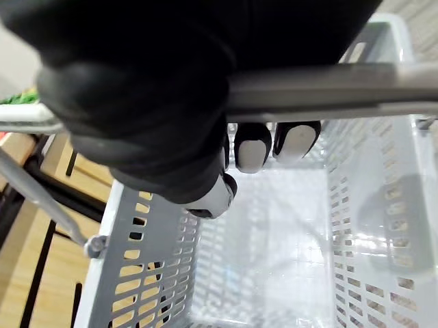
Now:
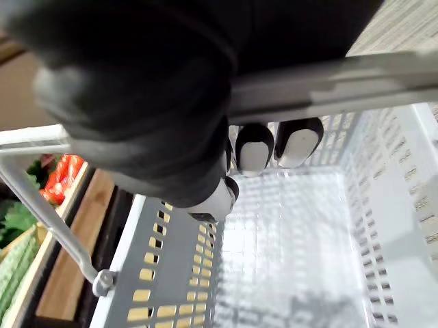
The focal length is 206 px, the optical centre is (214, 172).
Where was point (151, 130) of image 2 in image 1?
on the gripper
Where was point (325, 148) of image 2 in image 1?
[229, 234]
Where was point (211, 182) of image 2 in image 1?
on the gripper
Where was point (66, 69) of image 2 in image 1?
on the gripper
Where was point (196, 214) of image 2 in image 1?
on the gripper
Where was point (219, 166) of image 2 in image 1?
on the gripper
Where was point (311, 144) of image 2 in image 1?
on the gripper
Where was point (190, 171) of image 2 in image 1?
on the gripper
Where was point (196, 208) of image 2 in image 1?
on the gripper
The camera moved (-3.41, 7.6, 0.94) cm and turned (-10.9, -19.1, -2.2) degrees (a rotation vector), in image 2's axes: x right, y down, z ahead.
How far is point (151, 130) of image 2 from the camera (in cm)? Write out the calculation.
Same point in image 1: it moves with the camera, so can't triangulate
Estimated depth ≈ 4.8 cm
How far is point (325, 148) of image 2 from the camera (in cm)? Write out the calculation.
Same point in image 1: (229, 234)
Lens distortion: small
Corrected for the turn = (229, 234) rotated by (10.9, 19.1, 2.2) degrees = (299, 198)
Parallax in y = 198 - 148 = 50 px
Pixels from centre = 198 - 172 = 26 px
Depth = (focal length × move down - pixels from centre × move ahead) / parallax = (206 × 7.6 - 26 × 0.94) / 50 = (1565.6 - 24.44) / 50 = 1541.16 / 50 = 30.8 cm
